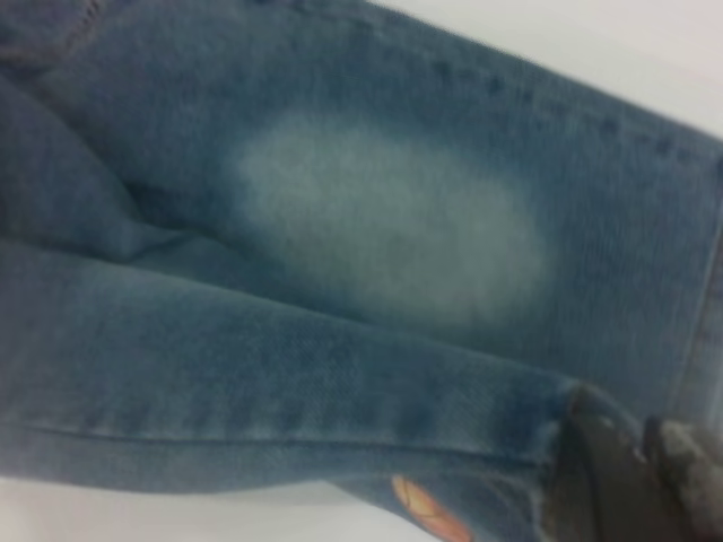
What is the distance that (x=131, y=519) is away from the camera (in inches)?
12.68

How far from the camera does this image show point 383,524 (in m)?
0.315

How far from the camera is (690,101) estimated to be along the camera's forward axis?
37.8cm

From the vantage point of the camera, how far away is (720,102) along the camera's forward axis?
1.235 feet

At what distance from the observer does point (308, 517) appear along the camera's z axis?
31.7 centimetres

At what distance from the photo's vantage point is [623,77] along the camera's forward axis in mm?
385
